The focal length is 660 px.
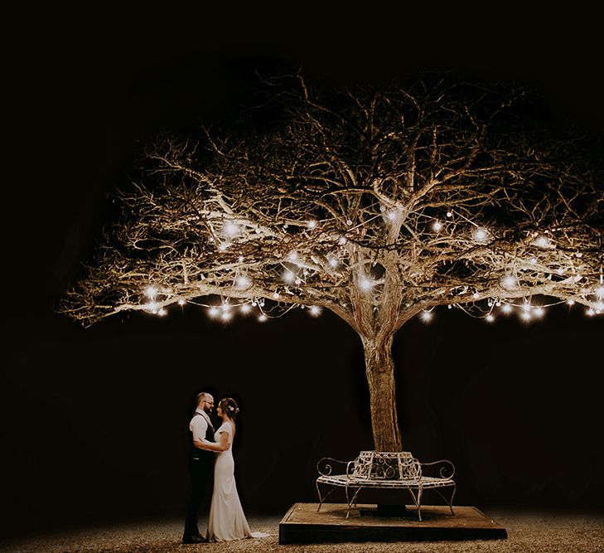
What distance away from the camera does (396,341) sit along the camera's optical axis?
10.7m

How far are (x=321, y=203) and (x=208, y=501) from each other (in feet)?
17.9

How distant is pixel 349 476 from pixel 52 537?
3.47m

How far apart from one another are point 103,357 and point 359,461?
4.56 metres

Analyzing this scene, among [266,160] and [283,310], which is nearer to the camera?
[266,160]

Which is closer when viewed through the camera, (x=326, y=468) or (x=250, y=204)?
(x=250, y=204)

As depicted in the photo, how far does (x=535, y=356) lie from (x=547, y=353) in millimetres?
180

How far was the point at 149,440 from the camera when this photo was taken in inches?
395

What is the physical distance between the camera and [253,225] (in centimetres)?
741

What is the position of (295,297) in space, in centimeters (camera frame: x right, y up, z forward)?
(-8, -25, 795)

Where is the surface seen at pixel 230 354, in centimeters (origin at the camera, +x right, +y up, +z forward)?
(-114, -125, 1050)

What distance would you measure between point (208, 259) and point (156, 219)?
3.11 feet

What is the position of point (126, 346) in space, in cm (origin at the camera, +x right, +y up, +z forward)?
(-270, -107, 1008)

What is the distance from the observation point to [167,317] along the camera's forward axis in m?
10.4

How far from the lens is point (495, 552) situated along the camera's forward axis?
18.8 feet

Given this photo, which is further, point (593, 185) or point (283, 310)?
point (283, 310)

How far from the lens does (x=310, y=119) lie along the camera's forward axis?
6.83 meters

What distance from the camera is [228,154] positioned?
7.20 m

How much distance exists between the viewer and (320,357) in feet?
34.6

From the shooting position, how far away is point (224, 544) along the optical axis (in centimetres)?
655

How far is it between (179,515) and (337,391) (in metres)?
3.05
